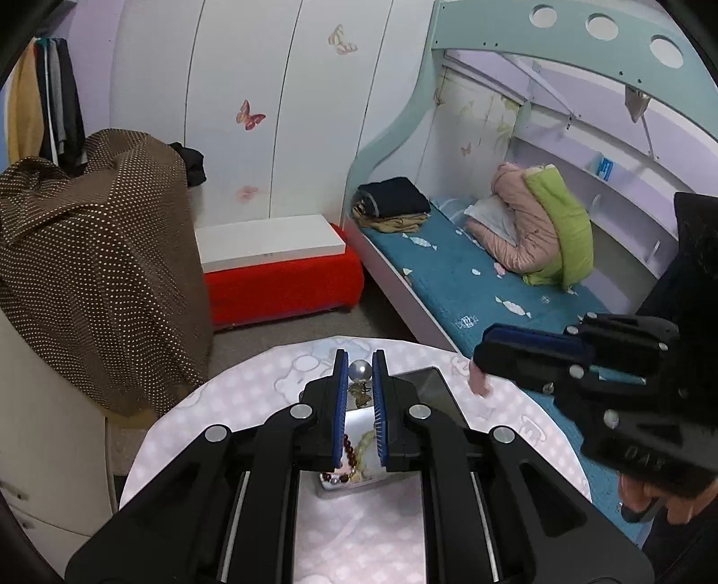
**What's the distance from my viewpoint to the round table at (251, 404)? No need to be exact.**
It's roughly 0.27m from the lens.

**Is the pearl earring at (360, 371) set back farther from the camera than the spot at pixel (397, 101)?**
No.

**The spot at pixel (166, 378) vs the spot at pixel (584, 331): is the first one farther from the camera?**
Yes.

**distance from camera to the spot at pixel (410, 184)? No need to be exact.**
1.24m.

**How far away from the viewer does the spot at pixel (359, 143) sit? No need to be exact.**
Somewhere near 1.18m.

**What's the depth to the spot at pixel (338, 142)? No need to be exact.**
About 1.14m from the camera.

